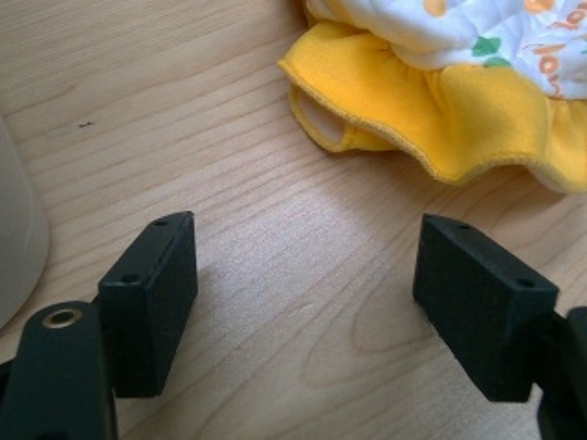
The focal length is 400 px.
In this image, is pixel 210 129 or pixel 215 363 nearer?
pixel 215 363

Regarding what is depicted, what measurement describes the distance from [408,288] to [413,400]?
0.093 ft

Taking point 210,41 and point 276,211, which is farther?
point 210,41

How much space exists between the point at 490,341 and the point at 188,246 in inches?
2.42

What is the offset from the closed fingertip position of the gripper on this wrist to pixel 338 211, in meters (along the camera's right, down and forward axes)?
(0.011, -0.010, 0.007)

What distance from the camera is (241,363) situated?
0.322 ft

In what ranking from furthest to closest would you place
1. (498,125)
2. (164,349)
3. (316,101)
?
(316,101) → (498,125) → (164,349)

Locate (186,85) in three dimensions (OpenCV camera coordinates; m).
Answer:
(-0.040, -0.050, 0.144)

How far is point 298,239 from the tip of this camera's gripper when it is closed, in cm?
0.3

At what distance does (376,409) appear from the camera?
3.76 inches

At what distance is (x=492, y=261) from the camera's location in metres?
0.07

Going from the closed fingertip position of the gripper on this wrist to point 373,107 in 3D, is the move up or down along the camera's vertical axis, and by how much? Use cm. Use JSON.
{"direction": "up", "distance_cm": 4.0}

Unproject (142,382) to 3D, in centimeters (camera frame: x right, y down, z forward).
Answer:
(-2.6, 2.8, 6.7)

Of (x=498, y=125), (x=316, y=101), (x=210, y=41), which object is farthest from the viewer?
(x=210, y=41)

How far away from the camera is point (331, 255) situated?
0.11 m

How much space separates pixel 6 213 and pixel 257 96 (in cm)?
8.9

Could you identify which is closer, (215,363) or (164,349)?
(164,349)

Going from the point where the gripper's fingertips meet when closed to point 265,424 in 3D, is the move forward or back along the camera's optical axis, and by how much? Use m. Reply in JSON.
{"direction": "back", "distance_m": 0.022}

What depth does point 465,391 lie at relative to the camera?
9.9 centimetres

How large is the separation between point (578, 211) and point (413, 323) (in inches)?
2.61

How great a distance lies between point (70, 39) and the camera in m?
0.15

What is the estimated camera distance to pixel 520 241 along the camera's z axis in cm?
12.0

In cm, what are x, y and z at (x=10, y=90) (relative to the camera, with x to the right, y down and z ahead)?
(-10.4, -4.7, 13.8)

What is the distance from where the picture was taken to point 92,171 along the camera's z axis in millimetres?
123

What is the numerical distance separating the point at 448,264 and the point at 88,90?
0.437 ft

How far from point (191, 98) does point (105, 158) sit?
3.8cm

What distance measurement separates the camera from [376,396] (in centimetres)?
9.7
